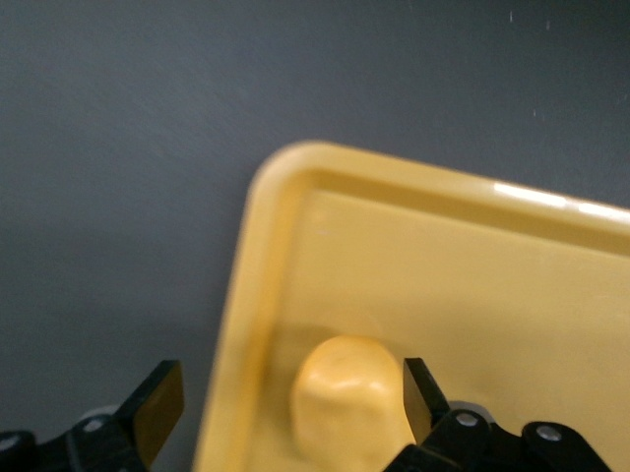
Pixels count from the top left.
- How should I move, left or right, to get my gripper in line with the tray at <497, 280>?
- Right.
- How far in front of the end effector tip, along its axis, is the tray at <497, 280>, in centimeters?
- 7.5cm.
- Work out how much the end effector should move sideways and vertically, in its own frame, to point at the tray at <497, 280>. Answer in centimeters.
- Right 12.2cm, up 3.1cm.
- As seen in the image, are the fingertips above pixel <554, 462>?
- Yes.
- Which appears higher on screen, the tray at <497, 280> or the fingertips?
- The tray at <497, 280>.
